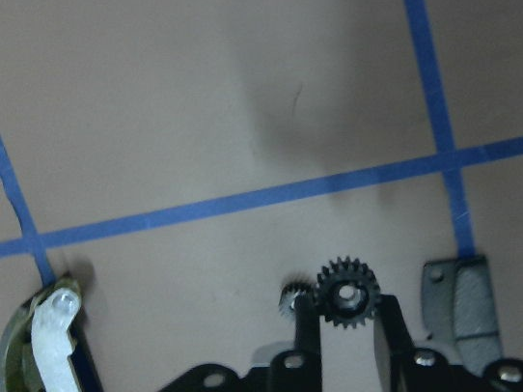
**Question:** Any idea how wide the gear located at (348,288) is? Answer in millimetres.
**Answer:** 22

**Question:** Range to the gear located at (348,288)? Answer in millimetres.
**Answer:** 163

